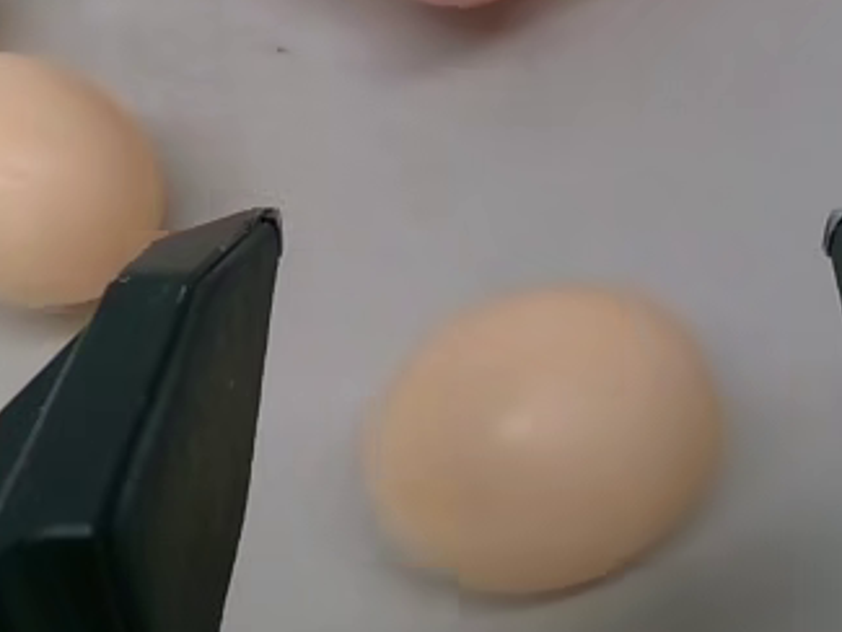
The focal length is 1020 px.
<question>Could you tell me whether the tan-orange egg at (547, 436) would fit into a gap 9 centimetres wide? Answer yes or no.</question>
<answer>Yes.</answer>
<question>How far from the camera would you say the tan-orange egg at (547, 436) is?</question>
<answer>5.1 inches.</answer>
